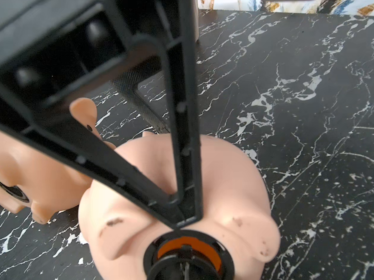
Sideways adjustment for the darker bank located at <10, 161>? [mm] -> Best guess: 147 mm to the left.
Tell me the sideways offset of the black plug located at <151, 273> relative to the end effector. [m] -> Roughly 0.015 m to the left for the black plug located at <151, 273>.
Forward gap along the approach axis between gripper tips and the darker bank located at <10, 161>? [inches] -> I'd say 3.3 in.
